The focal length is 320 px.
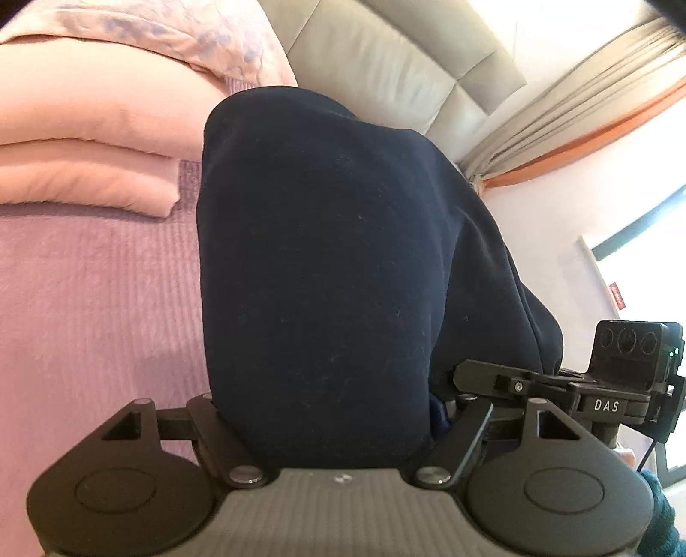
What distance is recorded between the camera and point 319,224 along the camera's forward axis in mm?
88

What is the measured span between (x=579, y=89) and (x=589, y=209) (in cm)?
62.1

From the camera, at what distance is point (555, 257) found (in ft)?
4.13

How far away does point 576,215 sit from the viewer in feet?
3.88

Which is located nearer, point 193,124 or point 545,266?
point 193,124

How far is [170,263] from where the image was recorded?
0.34 meters

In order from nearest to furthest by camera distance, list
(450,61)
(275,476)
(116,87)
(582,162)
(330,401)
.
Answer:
1. (275,476)
2. (330,401)
3. (116,87)
4. (450,61)
5. (582,162)

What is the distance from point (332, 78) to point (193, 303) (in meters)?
0.79

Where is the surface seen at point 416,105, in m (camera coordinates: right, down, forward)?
(0.243, -0.630, 0.935)

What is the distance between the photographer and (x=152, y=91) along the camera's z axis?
0.787ft

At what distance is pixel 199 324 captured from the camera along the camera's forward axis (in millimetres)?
333

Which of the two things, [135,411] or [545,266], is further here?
[545,266]

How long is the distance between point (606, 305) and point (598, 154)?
0.76m

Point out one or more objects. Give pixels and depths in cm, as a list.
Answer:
- purple quilted bedspread (94, 308): 25.1 cm
- padded beige headboard (377, 64): 76.8 cm

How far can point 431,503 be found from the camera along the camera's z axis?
4.6 centimetres

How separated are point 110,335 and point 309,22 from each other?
2.765 ft

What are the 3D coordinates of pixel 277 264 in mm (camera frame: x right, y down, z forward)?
(-19, -6, 84)

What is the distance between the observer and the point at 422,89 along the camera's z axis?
2.904 ft
